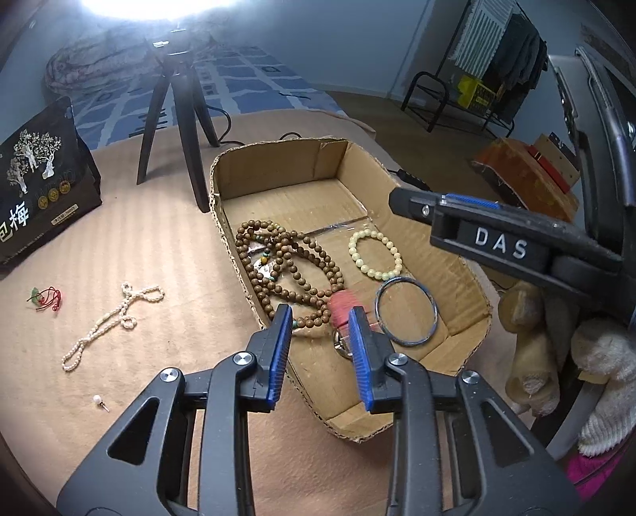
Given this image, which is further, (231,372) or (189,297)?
(189,297)

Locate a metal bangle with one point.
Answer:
[406,316]

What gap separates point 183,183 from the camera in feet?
0.874

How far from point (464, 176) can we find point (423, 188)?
1.069 m

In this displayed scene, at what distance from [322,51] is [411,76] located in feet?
2.760

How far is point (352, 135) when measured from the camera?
425 millimetres

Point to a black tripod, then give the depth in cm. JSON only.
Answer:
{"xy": [179, 119], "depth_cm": 19.2}

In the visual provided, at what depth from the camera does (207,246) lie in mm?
225

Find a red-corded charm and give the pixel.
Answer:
[46, 300]

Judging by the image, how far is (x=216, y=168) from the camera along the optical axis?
20.9cm

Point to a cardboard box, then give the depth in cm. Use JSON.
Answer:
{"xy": [465, 274], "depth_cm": 19.4}

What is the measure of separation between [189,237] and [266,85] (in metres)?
0.545

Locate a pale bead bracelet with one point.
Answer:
(376, 250)

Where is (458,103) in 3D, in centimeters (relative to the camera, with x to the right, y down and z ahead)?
(110.3, -116.3, 143.3)

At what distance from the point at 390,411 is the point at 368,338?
0.032 meters

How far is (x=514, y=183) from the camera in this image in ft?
3.460

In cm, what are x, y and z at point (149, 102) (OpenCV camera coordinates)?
(-42.0, -36.8, 41.5)

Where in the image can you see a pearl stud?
[99, 402]

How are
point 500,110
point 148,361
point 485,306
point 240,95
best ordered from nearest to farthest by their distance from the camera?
point 148,361 < point 485,306 < point 240,95 < point 500,110

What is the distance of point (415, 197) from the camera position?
0.132 meters

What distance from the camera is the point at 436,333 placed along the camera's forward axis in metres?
0.212

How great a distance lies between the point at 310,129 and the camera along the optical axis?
1.310 ft
